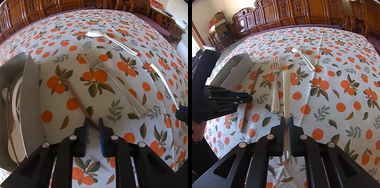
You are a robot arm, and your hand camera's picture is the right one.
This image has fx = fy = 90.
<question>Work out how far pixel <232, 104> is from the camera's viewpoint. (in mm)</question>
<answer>Depth: 131 millimeters.</answer>
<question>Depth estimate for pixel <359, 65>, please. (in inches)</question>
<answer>Estimated at 7.7 inches.</answer>
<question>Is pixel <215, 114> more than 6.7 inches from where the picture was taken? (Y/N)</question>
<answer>N</answer>
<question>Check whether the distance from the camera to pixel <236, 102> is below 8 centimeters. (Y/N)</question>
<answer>N</answer>
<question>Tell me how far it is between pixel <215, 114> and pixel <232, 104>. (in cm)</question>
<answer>It comes to 3.7 centimeters.</answer>
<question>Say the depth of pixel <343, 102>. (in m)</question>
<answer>It's roughly 0.156 meters from the lens.</answer>
